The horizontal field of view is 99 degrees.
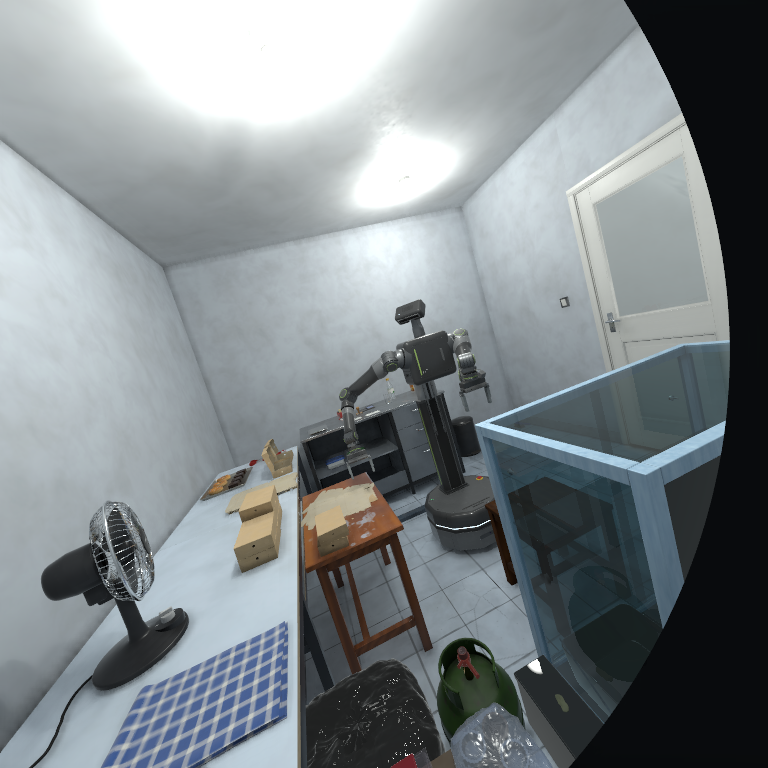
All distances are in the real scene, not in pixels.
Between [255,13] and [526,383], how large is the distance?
3442mm

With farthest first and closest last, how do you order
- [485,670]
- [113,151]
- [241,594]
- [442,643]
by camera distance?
[113,151], [442,643], [485,670], [241,594]

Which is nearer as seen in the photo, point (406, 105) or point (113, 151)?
point (113, 151)

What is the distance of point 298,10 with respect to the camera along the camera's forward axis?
1197mm

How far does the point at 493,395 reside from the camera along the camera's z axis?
388.8 cm

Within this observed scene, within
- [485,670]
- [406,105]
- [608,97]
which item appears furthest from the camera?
[608,97]

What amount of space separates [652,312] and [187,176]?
3044mm

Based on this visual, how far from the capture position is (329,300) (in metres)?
3.352

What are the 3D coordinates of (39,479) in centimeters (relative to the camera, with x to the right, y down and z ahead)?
(-106.9, 29.6, 100.5)

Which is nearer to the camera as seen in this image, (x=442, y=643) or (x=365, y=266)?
(x=442, y=643)

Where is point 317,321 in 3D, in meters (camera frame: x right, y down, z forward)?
(-0.683, -0.642, 3.327)

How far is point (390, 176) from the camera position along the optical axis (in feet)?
8.448

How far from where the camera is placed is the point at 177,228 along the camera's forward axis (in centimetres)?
239.7

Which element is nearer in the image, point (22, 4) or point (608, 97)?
point (22, 4)

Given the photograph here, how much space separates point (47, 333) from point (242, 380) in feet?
6.312

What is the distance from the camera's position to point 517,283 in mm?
3247

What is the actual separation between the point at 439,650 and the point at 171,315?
3.017 meters

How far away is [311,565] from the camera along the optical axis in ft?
4.123

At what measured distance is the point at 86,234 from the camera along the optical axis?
1.789 meters

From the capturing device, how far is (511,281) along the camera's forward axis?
331.8 cm

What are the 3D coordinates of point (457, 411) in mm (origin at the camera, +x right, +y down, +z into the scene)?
(856, 320, 3771)

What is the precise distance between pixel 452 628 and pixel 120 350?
2.184 m

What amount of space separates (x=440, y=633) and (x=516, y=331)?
2.876m
